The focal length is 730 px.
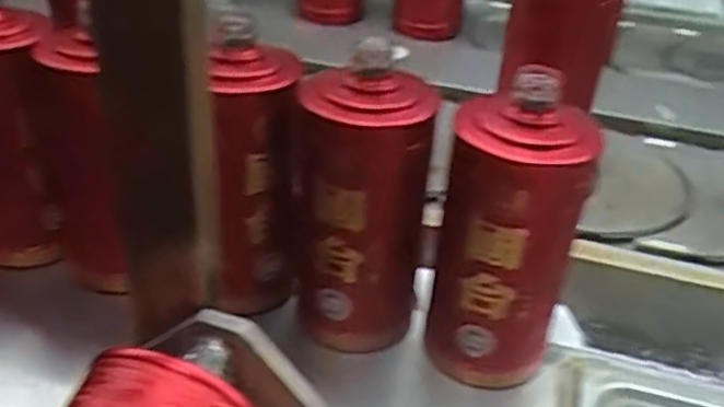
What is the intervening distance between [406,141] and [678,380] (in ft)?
0.86

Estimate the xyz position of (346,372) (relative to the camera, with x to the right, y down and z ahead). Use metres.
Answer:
(-0.010, 0.110, 0.477)

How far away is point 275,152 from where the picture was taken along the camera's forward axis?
0.49 meters

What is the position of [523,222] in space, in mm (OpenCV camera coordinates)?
(91, 11, 412)

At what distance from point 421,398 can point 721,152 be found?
0.42 meters

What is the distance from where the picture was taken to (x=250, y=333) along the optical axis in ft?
1.08

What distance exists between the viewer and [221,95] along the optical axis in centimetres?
43.7

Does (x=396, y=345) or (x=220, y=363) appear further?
(x=396, y=345)

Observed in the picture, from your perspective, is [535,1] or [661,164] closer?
[535,1]

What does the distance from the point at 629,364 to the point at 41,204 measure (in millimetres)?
482

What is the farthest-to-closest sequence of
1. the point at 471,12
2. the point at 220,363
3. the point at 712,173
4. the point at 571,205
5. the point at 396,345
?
1. the point at 471,12
2. the point at 712,173
3. the point at 396,345
4. the point at 571,205
5. the point at 220,363

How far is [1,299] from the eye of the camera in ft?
1.86

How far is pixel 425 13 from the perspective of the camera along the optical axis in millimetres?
964

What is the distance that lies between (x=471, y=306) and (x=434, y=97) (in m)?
0.13

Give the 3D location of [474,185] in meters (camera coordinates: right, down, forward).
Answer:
(0.065, -0.010, 0.425)

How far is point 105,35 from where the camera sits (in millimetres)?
340

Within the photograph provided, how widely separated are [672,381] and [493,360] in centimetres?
13.7

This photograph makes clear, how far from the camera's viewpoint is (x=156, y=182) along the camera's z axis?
634 mm

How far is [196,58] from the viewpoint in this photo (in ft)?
0.95

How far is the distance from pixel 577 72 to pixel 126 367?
0.46 metres

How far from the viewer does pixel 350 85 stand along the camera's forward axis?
0.45 metres

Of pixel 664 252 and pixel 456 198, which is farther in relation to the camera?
pixel 664 252

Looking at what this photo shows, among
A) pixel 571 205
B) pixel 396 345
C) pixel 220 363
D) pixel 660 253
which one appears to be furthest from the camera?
pixel 660 253
